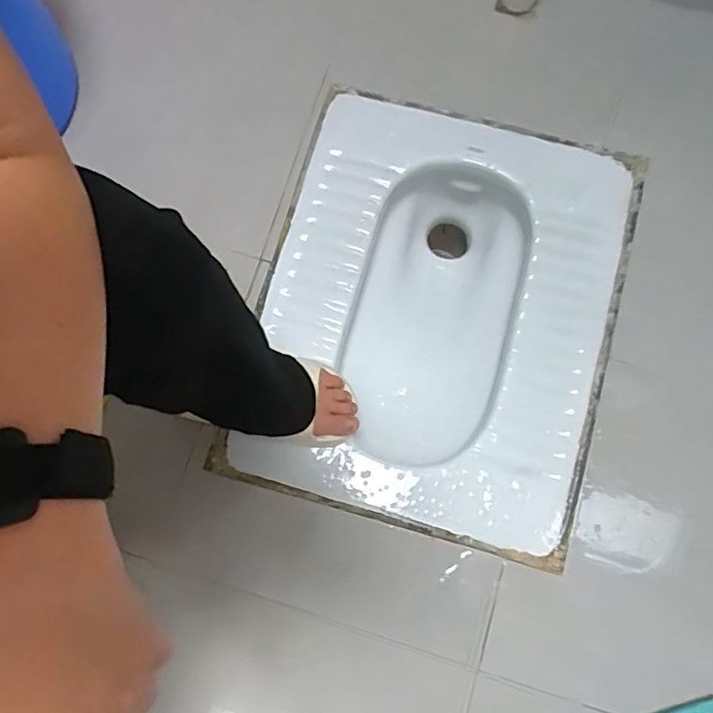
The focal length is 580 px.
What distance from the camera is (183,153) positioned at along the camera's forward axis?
3.758 ft

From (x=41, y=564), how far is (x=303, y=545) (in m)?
0.49

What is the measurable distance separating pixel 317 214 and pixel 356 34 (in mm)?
606

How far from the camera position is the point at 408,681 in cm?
65.0

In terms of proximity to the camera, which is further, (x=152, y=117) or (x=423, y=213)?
(x=152, y=117)

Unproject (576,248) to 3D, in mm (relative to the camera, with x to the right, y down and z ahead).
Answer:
(293, -144, 767)

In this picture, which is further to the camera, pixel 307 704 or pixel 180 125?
pixel 180 125

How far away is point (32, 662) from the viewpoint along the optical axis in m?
0.22

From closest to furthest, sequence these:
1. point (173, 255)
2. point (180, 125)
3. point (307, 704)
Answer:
point (173, 255) → point (307, 704) → point (180, 125)

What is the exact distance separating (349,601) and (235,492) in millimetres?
184

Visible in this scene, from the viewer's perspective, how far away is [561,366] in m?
0.73

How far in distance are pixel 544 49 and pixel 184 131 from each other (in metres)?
0.67

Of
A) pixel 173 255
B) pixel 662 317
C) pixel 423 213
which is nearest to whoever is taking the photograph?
pixel 173 255

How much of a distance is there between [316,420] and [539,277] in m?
0.35

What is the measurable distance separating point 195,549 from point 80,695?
1.518 ft

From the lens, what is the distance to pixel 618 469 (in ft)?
2.28

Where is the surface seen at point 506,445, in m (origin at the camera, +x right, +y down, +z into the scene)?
(0.187, 0.111, 0.720)

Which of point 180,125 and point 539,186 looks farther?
point 180,125

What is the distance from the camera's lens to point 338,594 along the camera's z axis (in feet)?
2.19

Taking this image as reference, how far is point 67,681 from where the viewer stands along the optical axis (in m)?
0.23

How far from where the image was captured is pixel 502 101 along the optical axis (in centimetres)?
114.1

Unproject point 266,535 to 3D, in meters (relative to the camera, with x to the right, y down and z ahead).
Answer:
(-0.107, 0.214, 0.687)

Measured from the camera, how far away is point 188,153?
1143mm
